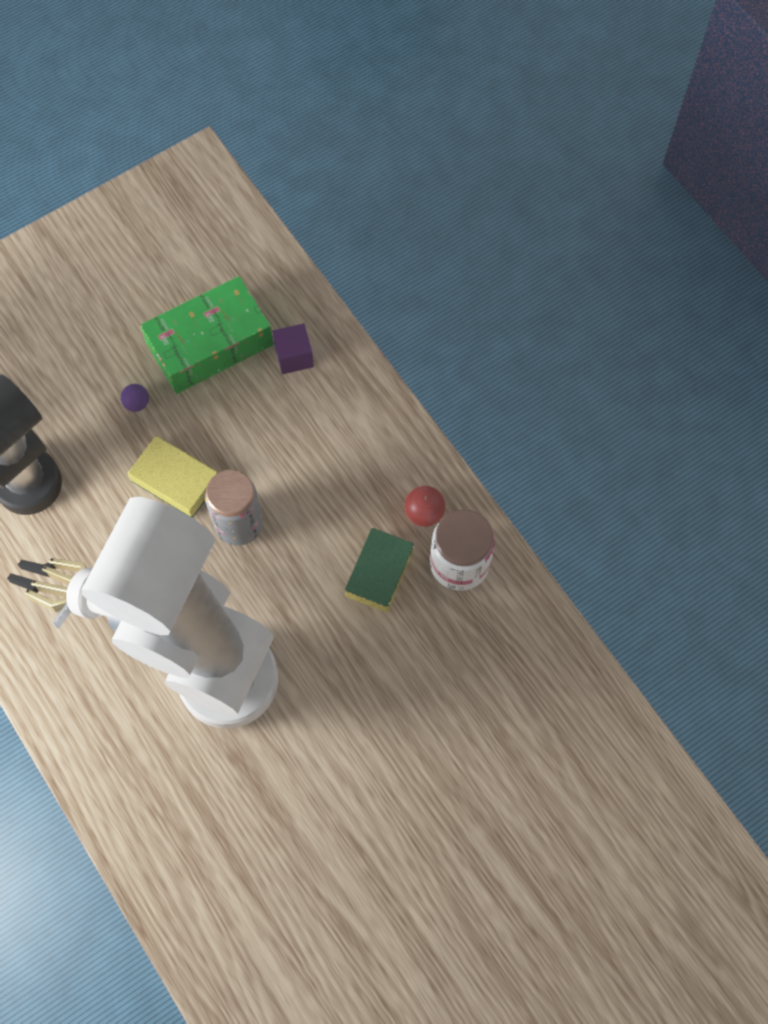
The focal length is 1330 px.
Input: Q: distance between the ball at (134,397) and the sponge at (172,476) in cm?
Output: 14 centimeters.
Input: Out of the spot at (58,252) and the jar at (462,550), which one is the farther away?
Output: The spot at (58,252).
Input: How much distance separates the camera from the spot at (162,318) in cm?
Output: 201 centimeters.
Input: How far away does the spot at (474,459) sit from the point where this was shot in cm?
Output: 287 centimeters.
